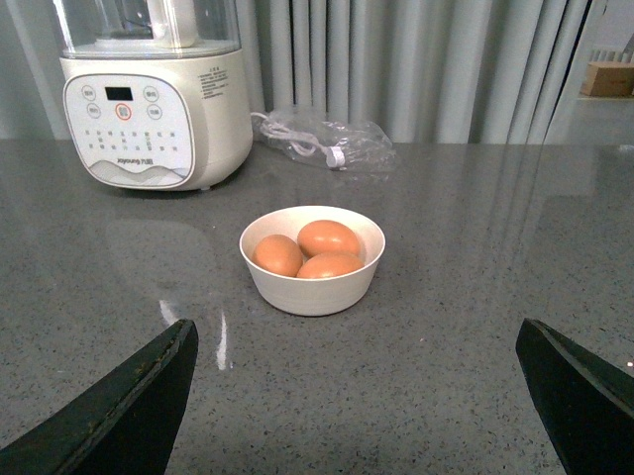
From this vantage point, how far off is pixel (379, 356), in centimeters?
27 centimeters.
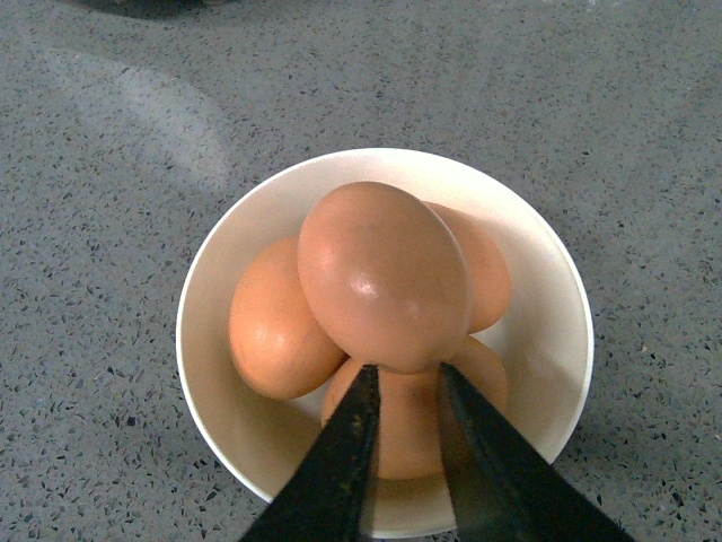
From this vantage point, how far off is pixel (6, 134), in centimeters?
23 centimeters.
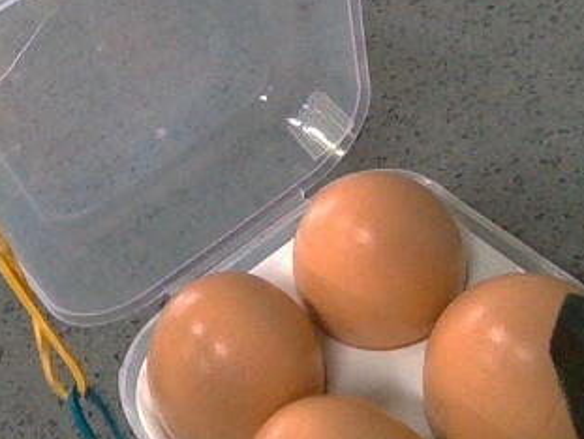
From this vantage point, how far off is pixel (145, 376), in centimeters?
18 centimeters.
